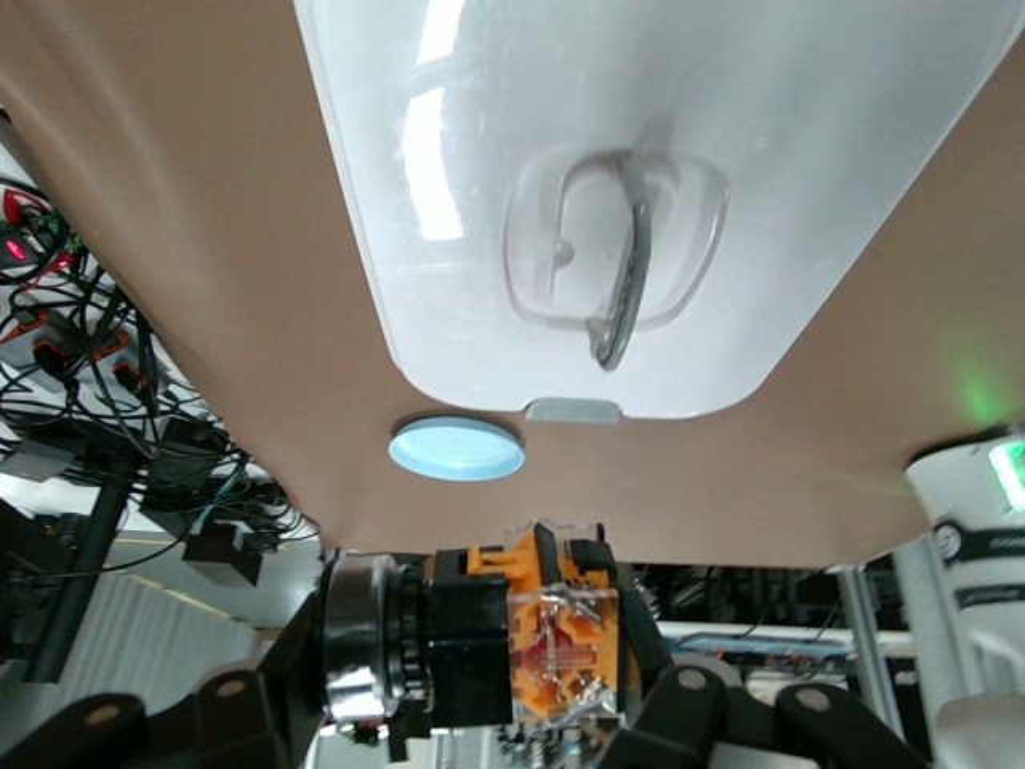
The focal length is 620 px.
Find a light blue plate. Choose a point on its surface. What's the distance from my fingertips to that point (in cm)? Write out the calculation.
Where the fingertips would meet: at (475, 612), depth: about 16.4 cm
Light blue plate: at (436, 447), depth: about 86.1 cm
Ahead = object depth - fingertip depth = 86.1 - 16.4 = 69.7 cm
Right of the fingertips: about -10.0 cm
Down from the fingertips: about 2.5 cm
Straight-line distance = sqrt(ahead^2 + right^2 + down^2) = sqrt(69.7^2 + (-10.0)^2 + 2.5^2) = 70.5 cm
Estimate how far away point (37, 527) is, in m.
0.905
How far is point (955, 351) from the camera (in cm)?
61.4
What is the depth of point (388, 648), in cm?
13.4
